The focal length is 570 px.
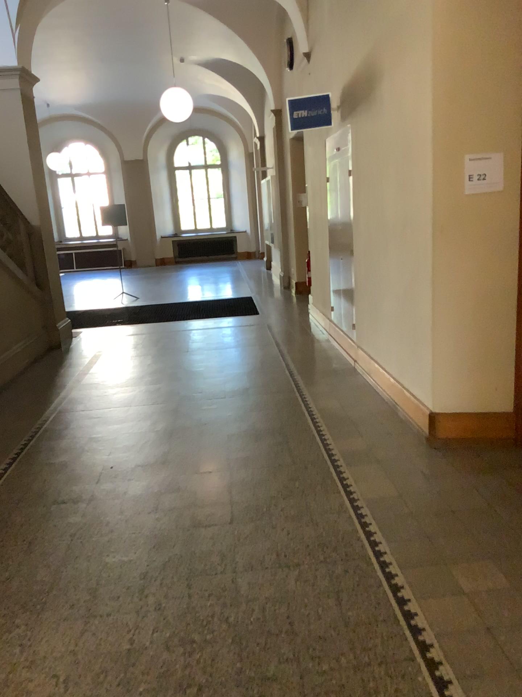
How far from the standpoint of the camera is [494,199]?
331 centimetres

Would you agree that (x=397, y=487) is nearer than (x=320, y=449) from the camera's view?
Yes

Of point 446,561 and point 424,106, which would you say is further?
point 424,106

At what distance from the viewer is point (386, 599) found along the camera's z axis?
227 centimetres

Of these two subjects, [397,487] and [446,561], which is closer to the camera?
[446,561]

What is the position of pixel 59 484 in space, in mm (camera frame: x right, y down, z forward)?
(-1206, 866, 3453)

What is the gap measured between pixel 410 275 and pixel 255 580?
2.23 m

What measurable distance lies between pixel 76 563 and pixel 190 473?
3.14ft

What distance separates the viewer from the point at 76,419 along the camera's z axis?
453 centimetres

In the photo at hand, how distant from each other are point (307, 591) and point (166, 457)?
1612mm

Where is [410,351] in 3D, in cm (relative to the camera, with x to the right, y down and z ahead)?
(104, 7, 395)

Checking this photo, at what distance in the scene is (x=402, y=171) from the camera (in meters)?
3.76

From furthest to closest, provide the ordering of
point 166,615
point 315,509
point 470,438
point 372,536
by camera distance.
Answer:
point 470,438 → point 315,509 → point 372,536 → point 166,615

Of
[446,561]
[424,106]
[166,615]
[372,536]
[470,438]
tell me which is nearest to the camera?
[166,615]

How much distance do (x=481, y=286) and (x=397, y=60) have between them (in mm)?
1556

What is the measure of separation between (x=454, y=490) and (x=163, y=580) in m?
1.59

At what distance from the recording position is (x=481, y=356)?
139 inches

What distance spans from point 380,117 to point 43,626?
3743 mm

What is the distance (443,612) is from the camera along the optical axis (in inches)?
85.6

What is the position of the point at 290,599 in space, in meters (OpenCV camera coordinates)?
(0.13, 1.04, 2.31)

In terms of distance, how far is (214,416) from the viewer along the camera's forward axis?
4.40 m

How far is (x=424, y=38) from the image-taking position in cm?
318

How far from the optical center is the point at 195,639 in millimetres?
2129
